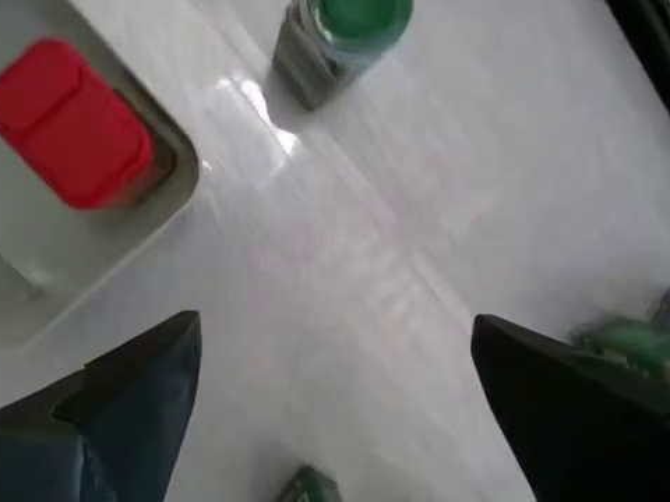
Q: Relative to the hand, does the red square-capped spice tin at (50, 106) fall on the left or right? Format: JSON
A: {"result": "left"}
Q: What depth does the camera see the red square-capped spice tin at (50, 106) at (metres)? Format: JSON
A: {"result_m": 0.188}
